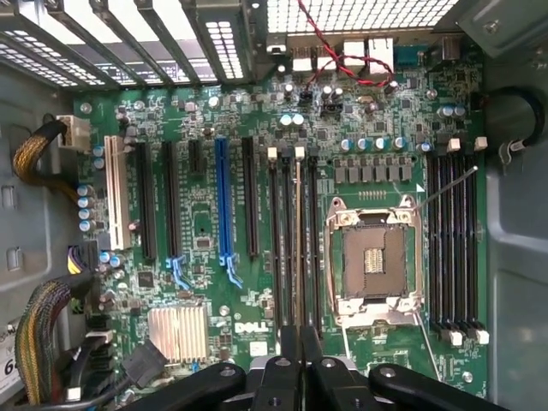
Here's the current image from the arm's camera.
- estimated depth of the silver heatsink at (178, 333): 26.6 centimetres
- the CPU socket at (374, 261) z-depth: 27.0 centimetres
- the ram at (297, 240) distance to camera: 25.9 centimetres
